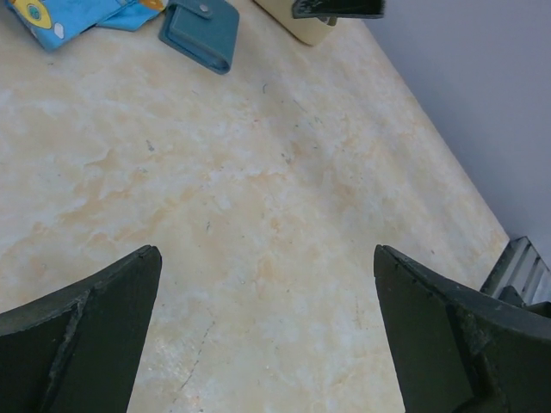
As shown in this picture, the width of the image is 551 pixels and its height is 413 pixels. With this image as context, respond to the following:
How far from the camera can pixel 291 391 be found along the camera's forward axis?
0.922 ft

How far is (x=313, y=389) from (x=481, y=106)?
668 mm

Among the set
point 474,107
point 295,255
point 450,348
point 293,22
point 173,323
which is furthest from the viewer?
point 474,107

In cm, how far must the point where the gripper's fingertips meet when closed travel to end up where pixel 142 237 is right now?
14.7

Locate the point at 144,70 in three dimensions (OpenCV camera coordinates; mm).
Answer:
(-122, -126, 339)

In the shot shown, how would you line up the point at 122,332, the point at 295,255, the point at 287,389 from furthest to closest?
1. the point at 295,255
2. the point at 287,389
3. the point at 122,332

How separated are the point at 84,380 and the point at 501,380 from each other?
0.089 metres

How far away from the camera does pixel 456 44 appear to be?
2.391ft

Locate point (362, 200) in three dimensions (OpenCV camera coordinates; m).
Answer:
(0.106, -0.007, 0.457)

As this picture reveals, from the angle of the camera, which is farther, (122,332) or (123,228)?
(123,228)

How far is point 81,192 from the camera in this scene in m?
0.251

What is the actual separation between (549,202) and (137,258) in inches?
31.94

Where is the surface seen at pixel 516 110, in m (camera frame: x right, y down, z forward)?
(0.447, -0.179, 0.699)

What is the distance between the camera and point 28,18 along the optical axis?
257 mm

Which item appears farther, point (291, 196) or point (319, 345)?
point (291, 196)

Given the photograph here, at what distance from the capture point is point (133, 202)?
27.2cm

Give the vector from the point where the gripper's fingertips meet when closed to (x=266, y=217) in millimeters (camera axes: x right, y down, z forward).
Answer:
(-5, -9, 198)

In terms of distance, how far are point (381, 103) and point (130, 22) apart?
42.4 centimetres

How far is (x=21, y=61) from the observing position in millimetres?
269

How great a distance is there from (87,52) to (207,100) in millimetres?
113

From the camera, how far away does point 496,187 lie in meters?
0.757

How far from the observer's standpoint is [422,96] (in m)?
0.792

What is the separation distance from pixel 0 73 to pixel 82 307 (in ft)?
0.833

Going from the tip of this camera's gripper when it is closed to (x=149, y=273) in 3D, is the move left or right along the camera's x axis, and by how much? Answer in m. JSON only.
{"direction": "left", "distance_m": 0.042}

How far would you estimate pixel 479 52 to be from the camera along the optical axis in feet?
2.327

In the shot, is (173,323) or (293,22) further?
(293,22)

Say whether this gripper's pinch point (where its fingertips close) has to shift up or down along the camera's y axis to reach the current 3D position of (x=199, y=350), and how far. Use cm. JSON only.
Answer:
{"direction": "down", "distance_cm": 7.9}
